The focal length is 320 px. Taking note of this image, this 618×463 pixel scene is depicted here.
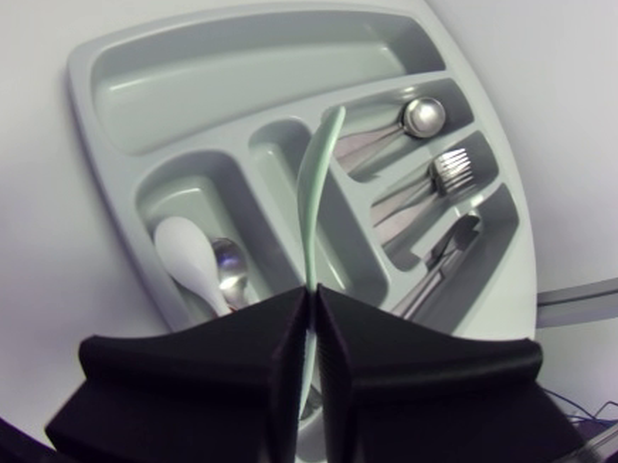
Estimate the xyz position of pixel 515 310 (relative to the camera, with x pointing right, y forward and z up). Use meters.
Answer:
(0.298, 0.391, -0.121)

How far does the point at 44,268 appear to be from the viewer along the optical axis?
0.127 m

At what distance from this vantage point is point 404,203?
28.0cm

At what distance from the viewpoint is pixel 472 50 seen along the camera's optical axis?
0.511m

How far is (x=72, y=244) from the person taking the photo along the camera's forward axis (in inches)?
5.49

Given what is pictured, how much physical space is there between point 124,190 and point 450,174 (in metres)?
0.311

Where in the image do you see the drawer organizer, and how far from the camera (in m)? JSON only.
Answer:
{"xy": [85, 89], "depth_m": 0.126}

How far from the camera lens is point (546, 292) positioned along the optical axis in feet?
1.558

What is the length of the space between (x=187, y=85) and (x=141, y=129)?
0.047 metres

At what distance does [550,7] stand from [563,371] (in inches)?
36.86

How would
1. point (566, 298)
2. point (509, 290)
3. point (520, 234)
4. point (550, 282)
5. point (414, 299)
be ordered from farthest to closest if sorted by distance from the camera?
1. point (550, 282)
2. point (566, 298)
3. point (509, 290)
4. point (520, 234)
5. point (414, 299)

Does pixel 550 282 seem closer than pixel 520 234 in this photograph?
No

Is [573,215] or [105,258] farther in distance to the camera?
[573,215]

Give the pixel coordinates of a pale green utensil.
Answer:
(316, 183)

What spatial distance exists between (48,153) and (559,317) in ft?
2.224

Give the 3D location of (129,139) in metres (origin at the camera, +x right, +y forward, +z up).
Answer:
(-0.108, 0.166, 0.053)

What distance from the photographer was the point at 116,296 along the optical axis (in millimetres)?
148

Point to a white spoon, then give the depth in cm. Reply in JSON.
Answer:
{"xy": [189, 244], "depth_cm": 15.3}

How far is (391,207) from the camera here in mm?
270

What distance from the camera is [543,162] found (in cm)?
53.3
